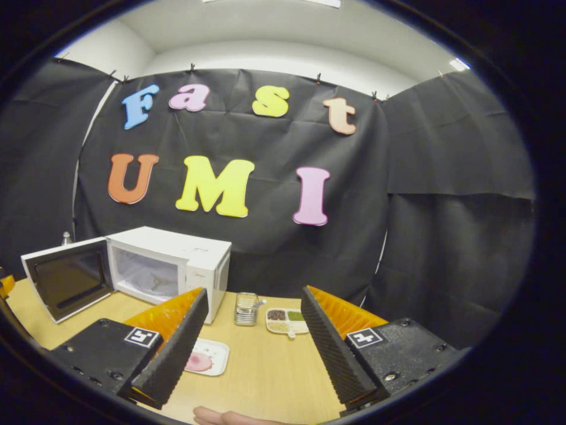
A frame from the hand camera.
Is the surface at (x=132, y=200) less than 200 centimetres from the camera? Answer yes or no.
Yes.
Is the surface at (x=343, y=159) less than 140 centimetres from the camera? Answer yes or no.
Yes.
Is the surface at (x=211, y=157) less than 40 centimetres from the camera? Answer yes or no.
No.
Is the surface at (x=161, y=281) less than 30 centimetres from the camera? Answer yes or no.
No.
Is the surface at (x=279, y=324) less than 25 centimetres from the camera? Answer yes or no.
No.
